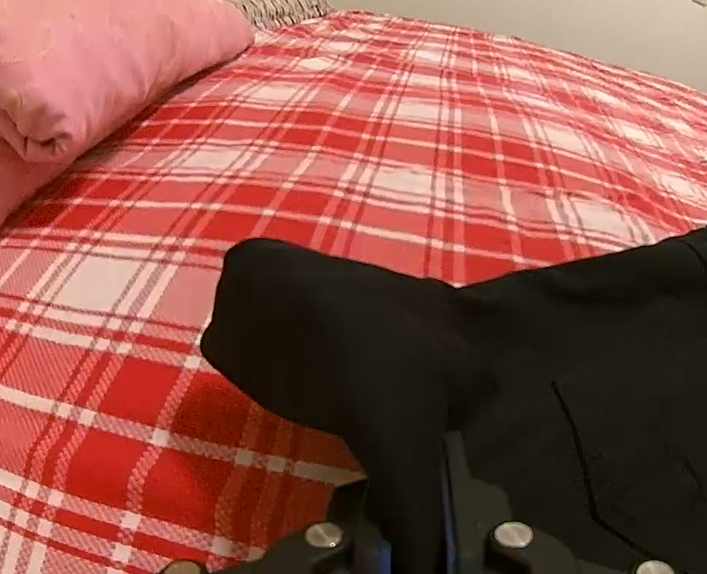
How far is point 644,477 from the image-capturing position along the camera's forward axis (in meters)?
0.133

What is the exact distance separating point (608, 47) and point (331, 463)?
2347mm

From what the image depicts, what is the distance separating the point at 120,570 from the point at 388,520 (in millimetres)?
115

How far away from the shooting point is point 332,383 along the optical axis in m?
0.115

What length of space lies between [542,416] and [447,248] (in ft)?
0.493

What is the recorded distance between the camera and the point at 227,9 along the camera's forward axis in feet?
1.853

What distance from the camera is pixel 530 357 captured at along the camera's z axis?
16.8 centimetres

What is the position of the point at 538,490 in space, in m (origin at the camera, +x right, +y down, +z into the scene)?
(0.060, 0.067, 0.133)

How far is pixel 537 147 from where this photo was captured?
43.3cm

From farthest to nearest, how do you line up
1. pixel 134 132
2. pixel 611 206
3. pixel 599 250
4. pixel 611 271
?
pixel 134 132
pixel 611 206
pixel 599 250
pixel 611 271

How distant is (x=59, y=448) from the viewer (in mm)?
162

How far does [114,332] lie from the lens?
21.2 cm

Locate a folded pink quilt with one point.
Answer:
[9,89]

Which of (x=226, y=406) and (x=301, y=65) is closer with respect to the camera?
(x=226, y=406)

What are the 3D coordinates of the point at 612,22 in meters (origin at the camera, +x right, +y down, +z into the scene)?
(1.163, -1.305, 1.674)

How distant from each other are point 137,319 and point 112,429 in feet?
0.213

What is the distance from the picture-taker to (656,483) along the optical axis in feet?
0.430

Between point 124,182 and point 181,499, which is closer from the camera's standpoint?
point 181,499
